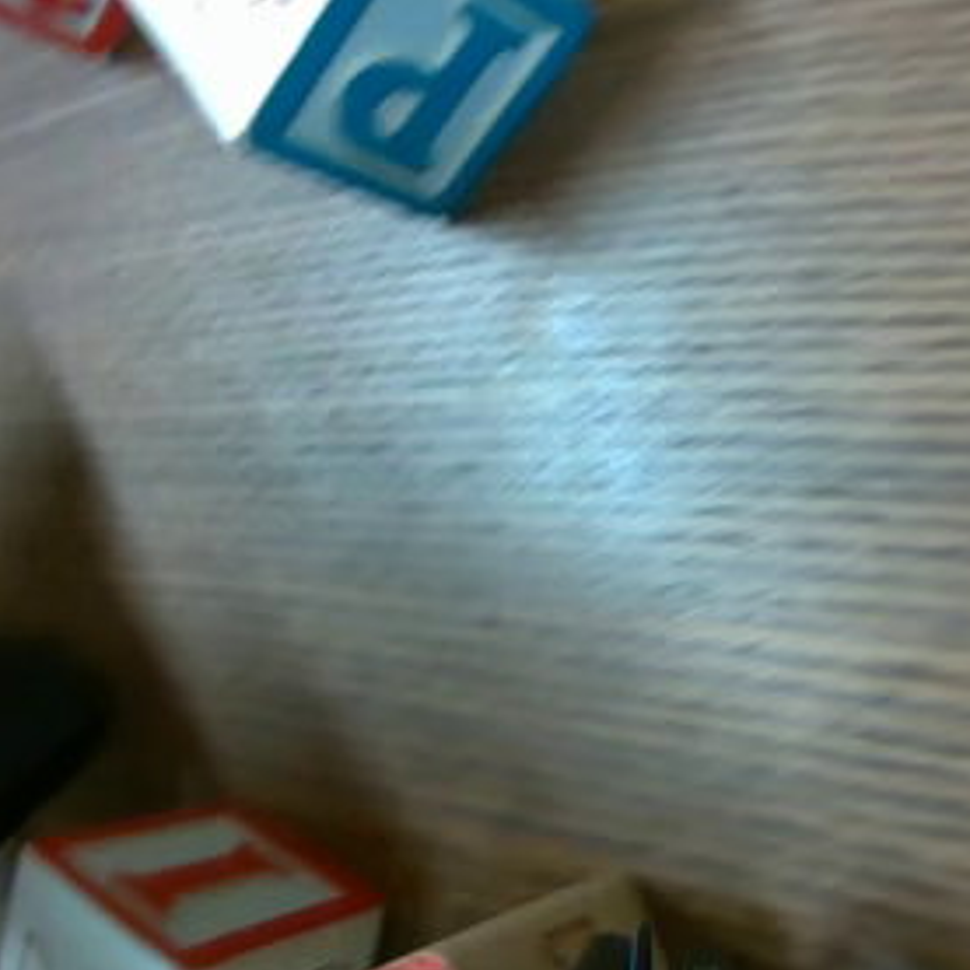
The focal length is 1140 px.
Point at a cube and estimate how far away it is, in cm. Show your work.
Location: (365, 50)
Edges: (180, 77), (558, 77)
Size in pixels = 558 − 180 = 378 px
True size ≈ 3.8 cm
Distance from the camera = focal length × true size / size in pixels = 1140 × 3.8 / 378 = 11.5 cm
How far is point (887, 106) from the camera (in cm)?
10.5
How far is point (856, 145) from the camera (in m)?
0.107
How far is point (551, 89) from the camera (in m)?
0.124
